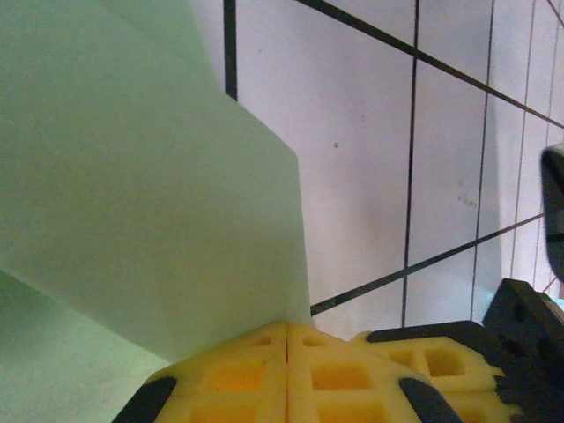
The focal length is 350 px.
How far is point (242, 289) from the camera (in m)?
0.085
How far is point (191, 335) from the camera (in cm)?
8.0
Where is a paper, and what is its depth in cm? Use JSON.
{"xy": [152, 209], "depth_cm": 7.0}
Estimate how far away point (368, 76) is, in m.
0.131
